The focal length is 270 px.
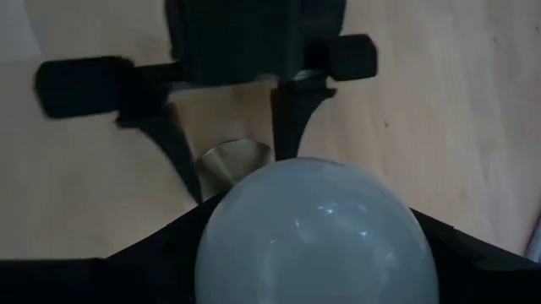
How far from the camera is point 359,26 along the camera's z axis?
26.8 centimetres

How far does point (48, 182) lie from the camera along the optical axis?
20.6cm

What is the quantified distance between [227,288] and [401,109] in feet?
0.90

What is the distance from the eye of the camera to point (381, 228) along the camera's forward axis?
0.07 meters

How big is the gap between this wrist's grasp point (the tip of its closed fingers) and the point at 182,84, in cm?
10.1

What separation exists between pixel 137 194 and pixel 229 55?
166 mm

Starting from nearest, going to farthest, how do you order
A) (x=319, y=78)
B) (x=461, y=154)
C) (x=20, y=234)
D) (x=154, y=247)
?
(x=154, y=247) → (x=319, y=78) → (x=20, y=234) → (x=461, y=154)

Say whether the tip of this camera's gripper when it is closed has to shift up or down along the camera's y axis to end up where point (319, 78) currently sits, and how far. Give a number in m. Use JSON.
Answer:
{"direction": "up", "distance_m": 0.066}

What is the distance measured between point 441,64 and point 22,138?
390 mm

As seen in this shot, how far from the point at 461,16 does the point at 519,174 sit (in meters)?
0.20

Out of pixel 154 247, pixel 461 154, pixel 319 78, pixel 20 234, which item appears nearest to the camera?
pixel 154 247

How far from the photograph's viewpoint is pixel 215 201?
93 millimetres

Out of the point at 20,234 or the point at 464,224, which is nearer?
the point at 20,234

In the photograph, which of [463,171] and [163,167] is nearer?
[163,167]

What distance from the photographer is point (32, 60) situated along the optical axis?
0.20 m

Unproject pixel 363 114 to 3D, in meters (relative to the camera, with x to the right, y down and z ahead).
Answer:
(0.091, -0.039, 0.273)

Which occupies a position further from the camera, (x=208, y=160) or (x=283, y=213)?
(x=208, y=160)

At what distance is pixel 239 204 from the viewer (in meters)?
0.07

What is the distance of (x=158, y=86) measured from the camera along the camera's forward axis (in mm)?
148

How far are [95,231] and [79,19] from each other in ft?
0.54

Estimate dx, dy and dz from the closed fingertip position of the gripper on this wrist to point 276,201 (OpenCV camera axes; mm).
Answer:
(-9, -6, -38)

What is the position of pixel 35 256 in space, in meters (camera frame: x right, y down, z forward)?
(-0.179, 0.078, 0.206)

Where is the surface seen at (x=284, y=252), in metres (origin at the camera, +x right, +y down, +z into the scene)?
(0.003, 0.024, 0.066)

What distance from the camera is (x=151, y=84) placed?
146 millimetres

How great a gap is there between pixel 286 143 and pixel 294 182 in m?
0.12

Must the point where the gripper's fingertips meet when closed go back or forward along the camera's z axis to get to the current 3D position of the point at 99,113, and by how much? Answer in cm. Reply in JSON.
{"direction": "forward", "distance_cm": 2.6}

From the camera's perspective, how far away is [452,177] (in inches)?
12.06
